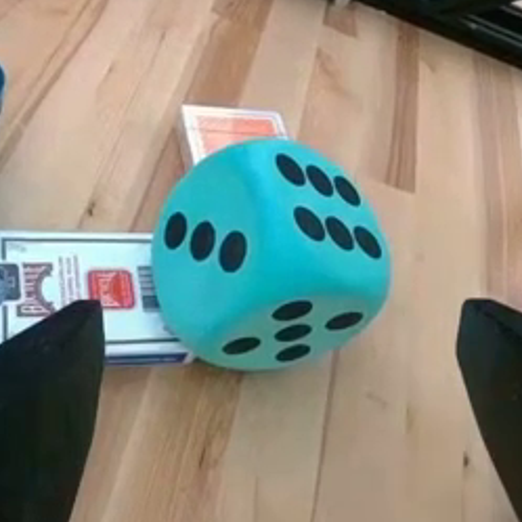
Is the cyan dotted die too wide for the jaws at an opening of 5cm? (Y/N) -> Y
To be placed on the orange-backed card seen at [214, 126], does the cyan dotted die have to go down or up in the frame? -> up
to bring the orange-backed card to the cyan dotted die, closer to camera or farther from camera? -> closer
